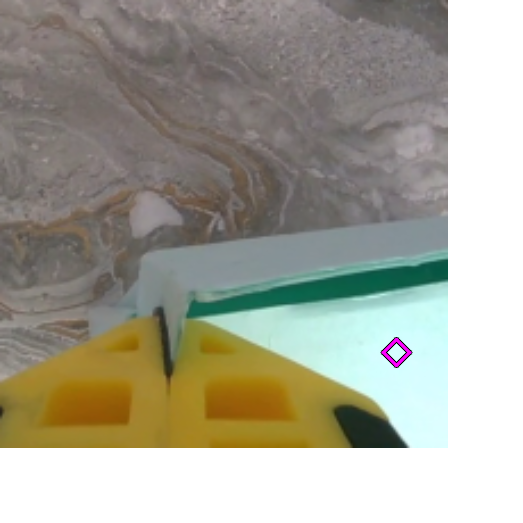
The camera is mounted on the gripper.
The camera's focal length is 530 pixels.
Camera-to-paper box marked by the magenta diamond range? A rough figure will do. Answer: 5 in
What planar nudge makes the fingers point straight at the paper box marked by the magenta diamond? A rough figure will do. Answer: 2 in right, 1 in down
